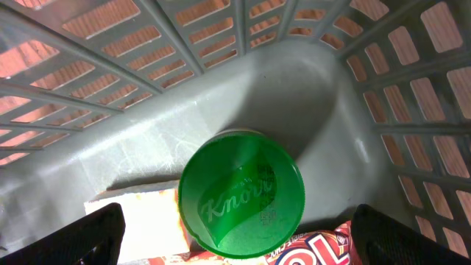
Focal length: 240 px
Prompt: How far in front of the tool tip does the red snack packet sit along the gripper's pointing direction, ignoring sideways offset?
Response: Estimated 6.0 cm.

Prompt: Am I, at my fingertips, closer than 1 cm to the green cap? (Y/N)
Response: N.

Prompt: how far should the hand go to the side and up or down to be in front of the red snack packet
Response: Slide 6.9 cm right and 9.4 cm down.

